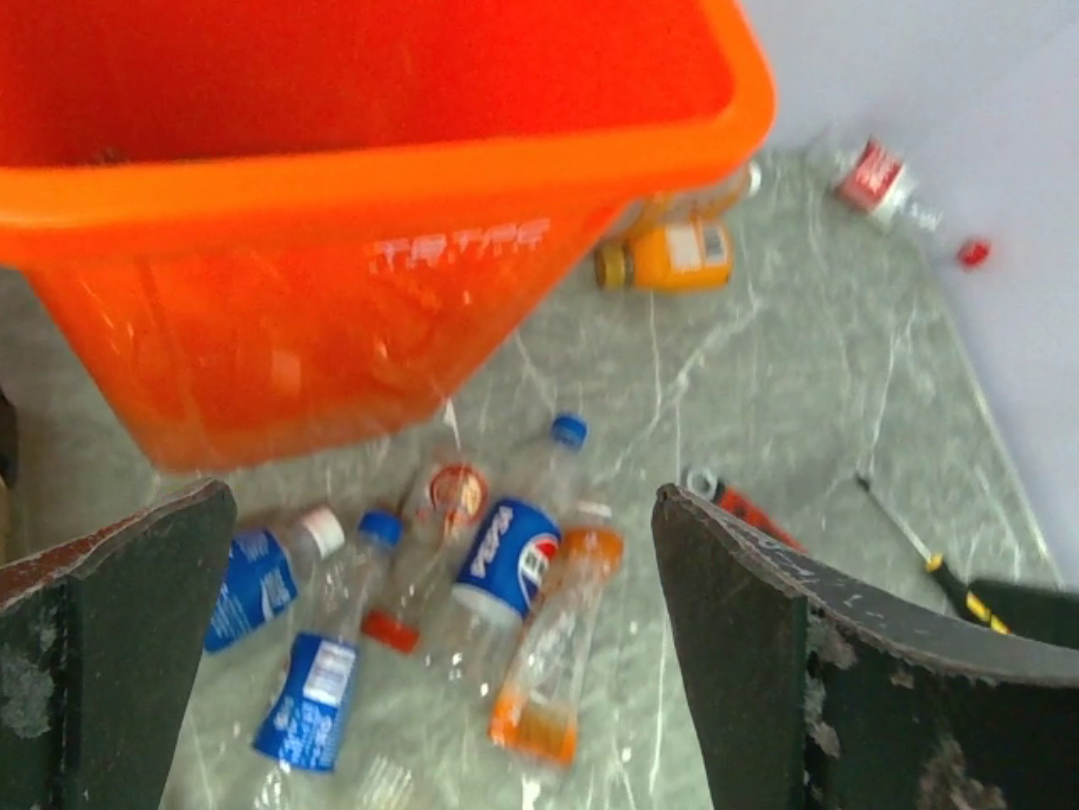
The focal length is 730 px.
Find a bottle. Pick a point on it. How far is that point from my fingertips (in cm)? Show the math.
Where the fingertips would meet: pixel (440, 495), depth ≈ 14.9 cm
Bottle: pixel (469, 640), depth ≈ 50.5 cm
Ahead = object depth - fingertip depth = 50.5 - 14.9 = 35.6 cm
Right of the fingertips ≈ 0.6 cm
Down from the fingertips ≈ 14.2 cm
Distance = √(ahead² + right² + down²) = √(35.6² + 0.6² + 14.2²) = 38.3 cm
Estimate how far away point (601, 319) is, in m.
0.685
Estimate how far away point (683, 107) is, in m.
0.298
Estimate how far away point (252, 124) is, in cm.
54.8
